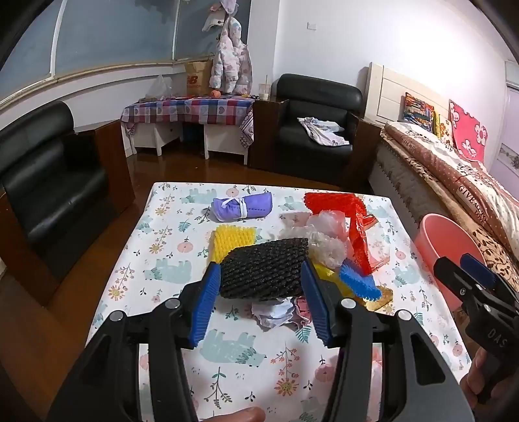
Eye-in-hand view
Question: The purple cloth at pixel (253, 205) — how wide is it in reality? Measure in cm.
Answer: Looks like 3.3 cm.

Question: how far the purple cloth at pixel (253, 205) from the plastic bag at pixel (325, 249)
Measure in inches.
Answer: 5.7 in or so.

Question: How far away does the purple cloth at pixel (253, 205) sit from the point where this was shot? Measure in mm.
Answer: Maybe 320 mm.

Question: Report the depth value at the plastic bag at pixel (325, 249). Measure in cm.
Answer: Its depth is about 21.8 cm.

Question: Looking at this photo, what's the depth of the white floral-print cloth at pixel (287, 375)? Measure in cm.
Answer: About 14.7 cm.

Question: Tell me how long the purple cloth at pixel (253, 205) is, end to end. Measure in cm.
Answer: Roughly 9.8 cm.

